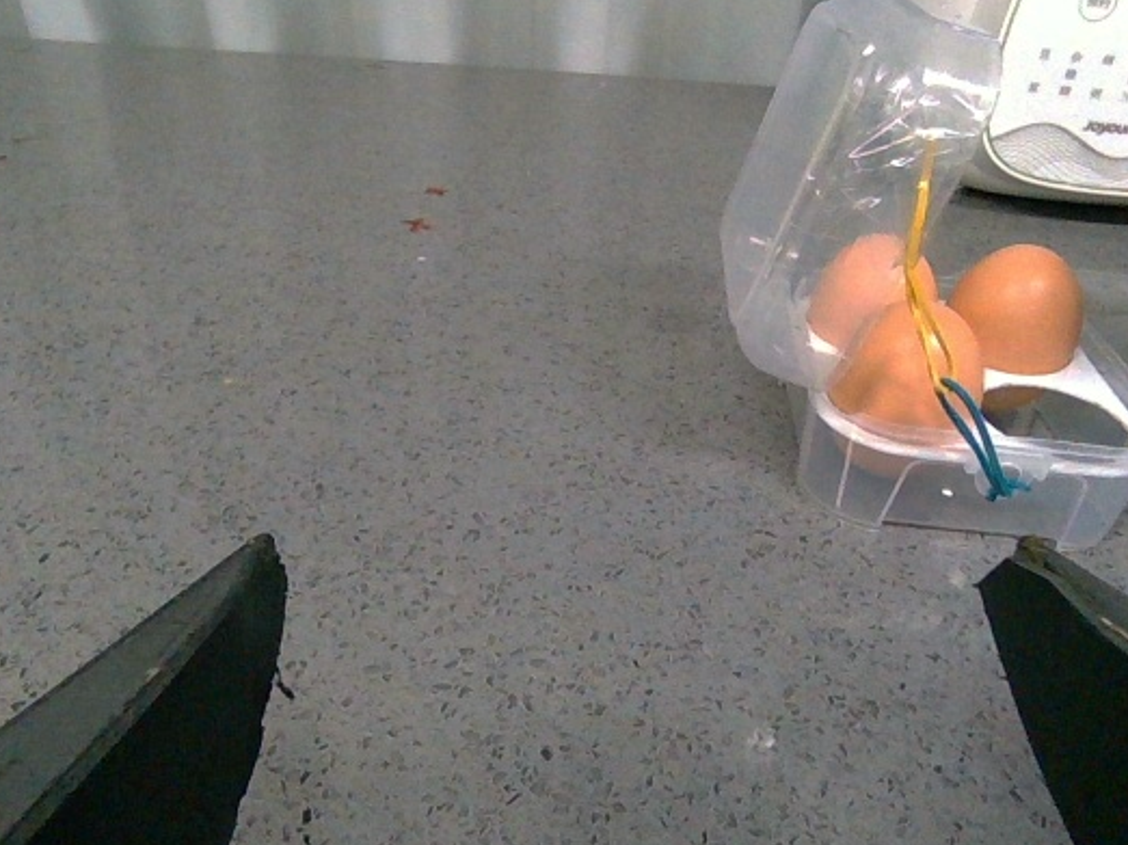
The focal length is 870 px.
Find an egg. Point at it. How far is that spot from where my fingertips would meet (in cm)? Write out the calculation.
Where the fingertips would meet: at (634, 568), depth ~ 10.2 cm
Egg: at (1018, 299), depth ~ 27.5 cm
Forward = object depth - fingertip depth = 27.5 - 10.2 = 17.3 cm
Right of the fingertips ~ 13.9 cm
Down from the fingertips ~ -4.9 cm
Straight-line distance = sqrt(forward**2 + right**2 + down**2) = sqrt(17.3**2 + 13.9**2 + (-4.9)**2) = 22.7 cm
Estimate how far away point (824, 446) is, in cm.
25.5
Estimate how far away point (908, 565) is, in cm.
24.7
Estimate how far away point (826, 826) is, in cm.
17.9
